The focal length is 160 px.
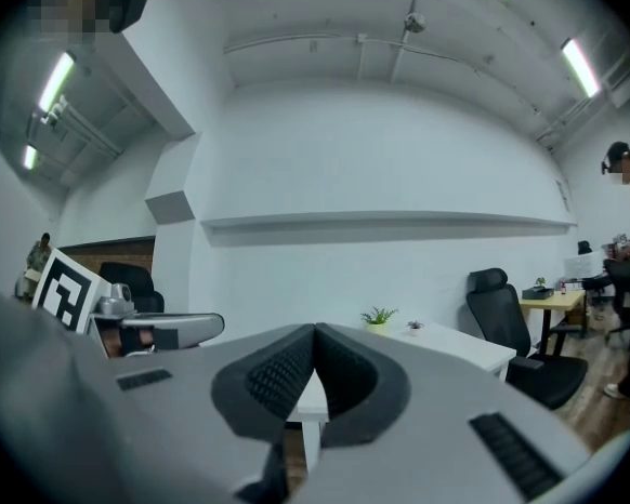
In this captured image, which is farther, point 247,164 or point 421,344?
point 247,164

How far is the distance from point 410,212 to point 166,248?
1.595 meters

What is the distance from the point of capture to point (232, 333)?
0.952 m

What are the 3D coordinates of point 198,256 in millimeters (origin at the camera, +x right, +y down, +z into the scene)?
(-741, 39, 913)

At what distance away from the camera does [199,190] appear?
90.6 centimetres

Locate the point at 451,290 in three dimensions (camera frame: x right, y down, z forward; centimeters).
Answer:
(95.8, 28.2, 94.6)

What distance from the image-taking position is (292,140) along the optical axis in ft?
3.242

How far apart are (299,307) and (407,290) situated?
2.268 ft

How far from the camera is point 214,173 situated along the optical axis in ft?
3.198

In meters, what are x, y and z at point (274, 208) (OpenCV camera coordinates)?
(-0.234, -0.252, 0.903)

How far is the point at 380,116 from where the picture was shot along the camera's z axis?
1.013 meters

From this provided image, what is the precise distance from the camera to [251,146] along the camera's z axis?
0.997 m

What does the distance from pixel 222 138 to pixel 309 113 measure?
2.394 ft

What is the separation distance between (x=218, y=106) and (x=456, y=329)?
2724 millimetres

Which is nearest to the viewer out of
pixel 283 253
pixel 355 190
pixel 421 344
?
pixel 421 344

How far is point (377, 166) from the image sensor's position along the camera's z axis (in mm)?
928

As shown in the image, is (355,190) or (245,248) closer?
(355,190)

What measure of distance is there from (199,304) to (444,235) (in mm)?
1725

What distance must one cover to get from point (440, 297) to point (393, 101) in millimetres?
1687

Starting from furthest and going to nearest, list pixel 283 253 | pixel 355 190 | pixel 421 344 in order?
pixel 283 253 → pixel 355 190 → pixel 421 344

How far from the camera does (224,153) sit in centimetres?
100.4

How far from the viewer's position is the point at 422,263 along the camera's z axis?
3.217 feet
